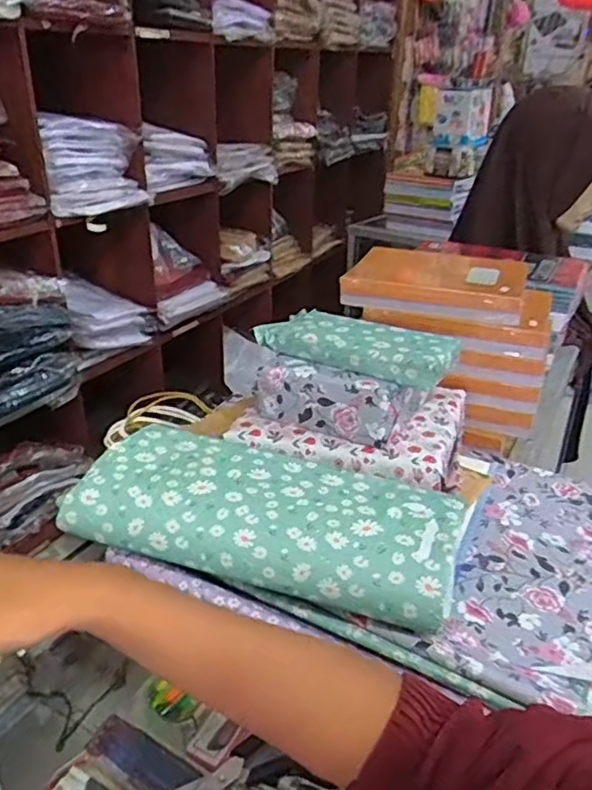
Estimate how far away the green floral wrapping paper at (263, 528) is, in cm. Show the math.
Endpoints: (78, 481), (454, 575)
Actual size ≈ 33.6 cm
Apparent size = √((454 - 78)² + (575 - 481)²) = 388 px
Focal length ≈ 630 px
Distance = focal length × actual size / apparent size = 630 × 33.6 / 388 = 54.6 cm
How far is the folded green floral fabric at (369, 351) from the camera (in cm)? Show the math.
Endpoints: (253, 328), (453, 368)
Actual size ≈ 20.9 cm
Apparent size = √((453 - 253)² + (368 - 328)²) = 204 px
Distance = focal length × actual size / apparent size = 630 × 20.9 / 204 = 64.5 cm
